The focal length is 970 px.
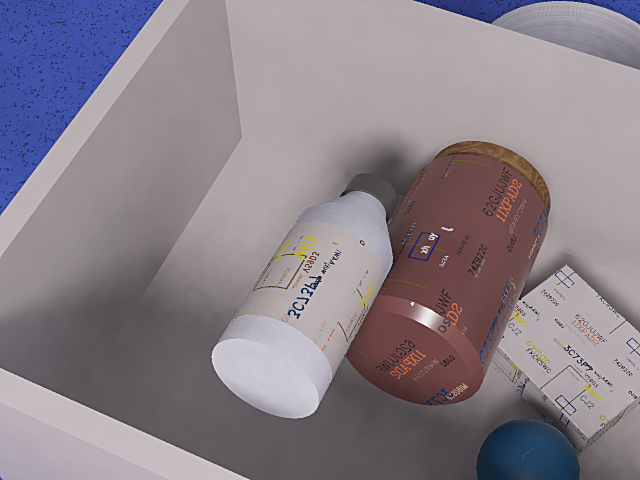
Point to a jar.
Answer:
(453, 274)

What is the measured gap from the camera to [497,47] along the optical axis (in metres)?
0.53

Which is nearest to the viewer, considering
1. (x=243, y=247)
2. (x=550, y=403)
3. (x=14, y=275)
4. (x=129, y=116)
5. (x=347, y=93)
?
(x=14, y=275)

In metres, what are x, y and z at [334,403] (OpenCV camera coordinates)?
(0.009, 0.100, 0.598)

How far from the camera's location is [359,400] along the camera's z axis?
0.60 m

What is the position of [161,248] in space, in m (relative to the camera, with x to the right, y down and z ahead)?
(-0.105, 0.006, 0.642)

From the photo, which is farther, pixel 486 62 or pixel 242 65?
pixel 242 65

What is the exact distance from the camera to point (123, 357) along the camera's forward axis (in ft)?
2.02

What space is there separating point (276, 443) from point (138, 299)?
0.442 ft

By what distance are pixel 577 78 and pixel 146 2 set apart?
15.75 inches

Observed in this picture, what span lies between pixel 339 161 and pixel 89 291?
20.7cm

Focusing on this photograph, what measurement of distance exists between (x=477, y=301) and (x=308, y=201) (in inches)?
7.62

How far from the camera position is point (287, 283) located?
1.516ft

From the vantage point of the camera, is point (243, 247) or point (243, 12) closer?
point (243, 12)

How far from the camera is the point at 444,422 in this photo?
1.939 ft

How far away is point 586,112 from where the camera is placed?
1.781 ft

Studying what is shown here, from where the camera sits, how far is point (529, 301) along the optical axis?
0.60 m

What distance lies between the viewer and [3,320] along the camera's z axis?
0.48 meters

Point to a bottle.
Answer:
[310,301]
